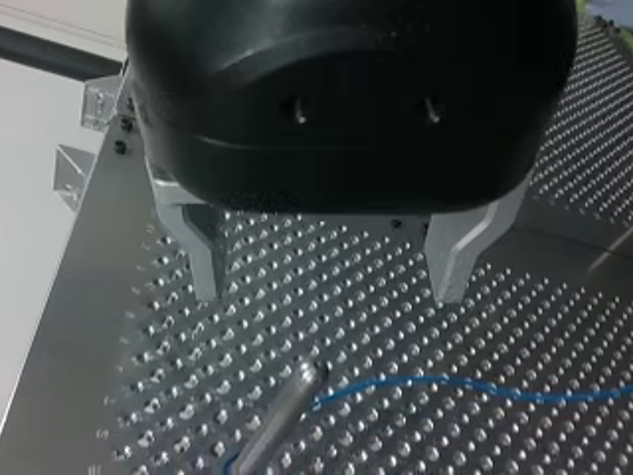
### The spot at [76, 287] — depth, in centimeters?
Roughly 37.1 centimeters

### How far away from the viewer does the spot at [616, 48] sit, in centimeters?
Roughly 111.3 centimeters

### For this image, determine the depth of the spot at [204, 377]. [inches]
Roughly 14.3 inches

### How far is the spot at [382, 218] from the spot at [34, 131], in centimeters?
Roughly 29.7 centimeters

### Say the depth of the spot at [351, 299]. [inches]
Roughly 17.9 inches

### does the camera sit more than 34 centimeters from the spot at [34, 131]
Yes

